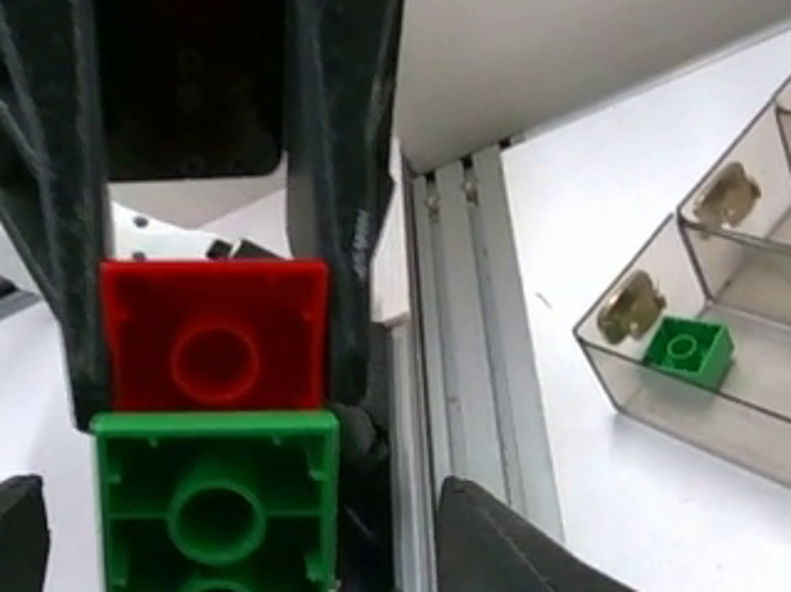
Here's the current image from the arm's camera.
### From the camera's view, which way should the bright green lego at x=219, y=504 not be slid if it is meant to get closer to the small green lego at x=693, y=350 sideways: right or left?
Left.

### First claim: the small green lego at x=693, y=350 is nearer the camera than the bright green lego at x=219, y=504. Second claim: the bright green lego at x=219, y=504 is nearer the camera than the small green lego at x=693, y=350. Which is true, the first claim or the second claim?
The second claim.

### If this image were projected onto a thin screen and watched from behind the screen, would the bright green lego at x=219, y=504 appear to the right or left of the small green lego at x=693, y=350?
Right.

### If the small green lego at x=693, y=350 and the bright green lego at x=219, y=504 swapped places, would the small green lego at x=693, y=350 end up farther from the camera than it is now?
No.

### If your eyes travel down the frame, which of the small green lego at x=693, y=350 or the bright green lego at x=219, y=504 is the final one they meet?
The bright green lego.

